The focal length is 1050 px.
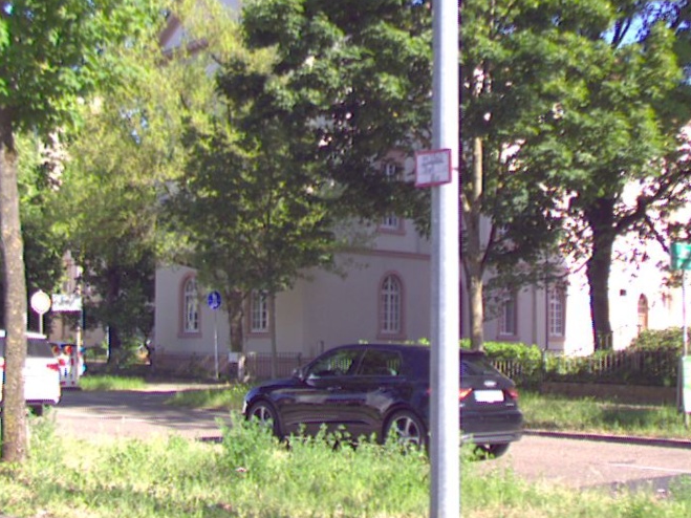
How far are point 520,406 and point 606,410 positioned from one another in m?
8.41

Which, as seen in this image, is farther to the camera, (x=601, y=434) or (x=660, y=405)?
(x=660, y=405)

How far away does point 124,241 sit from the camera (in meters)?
35.6

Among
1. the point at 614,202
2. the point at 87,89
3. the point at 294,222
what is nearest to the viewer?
the point at 87,89

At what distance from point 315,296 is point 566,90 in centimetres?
1451

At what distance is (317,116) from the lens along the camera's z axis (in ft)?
67.6

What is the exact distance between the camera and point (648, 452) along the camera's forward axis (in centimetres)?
1534

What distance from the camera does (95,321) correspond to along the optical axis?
1925 inches

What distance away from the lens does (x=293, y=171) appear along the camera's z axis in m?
23.3

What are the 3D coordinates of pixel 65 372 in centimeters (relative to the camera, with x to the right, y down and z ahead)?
(-525, 207, 1925)

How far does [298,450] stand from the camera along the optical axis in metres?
8.14

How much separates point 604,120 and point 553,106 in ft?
4.92

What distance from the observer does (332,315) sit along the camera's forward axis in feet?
119

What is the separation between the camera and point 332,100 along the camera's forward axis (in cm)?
1993

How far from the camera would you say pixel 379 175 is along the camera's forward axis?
22136 mm

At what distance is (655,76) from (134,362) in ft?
79.4

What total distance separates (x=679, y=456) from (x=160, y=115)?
75.2 feet

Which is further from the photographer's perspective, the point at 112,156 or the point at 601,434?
the point at 112,156

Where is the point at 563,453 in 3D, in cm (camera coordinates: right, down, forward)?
(303, 264, 1471)

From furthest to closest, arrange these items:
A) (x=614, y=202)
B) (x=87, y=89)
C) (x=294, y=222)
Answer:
(x=614, y=202) → (x=294, y=222) → (x=87, y=89)

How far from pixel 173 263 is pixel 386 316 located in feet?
28.4

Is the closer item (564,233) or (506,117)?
(506,117)

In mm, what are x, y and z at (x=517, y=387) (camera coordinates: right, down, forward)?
(1990, 1468, 12323)
